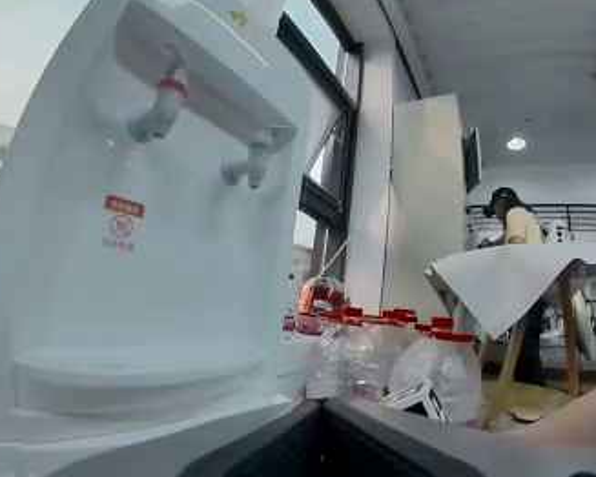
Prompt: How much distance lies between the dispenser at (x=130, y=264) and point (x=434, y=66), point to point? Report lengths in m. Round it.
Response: 3.19 meters or so.

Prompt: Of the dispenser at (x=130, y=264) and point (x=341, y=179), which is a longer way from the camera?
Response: Point (x=341, y=179) is the more distant one.

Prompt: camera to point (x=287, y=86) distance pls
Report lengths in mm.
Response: About 334 millimeters.

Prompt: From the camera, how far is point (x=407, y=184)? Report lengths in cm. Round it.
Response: The camera is 151 centimeters from point (x=407, y=184).

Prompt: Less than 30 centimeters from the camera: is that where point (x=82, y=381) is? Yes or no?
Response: yes

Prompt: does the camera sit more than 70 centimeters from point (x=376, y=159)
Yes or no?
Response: yes

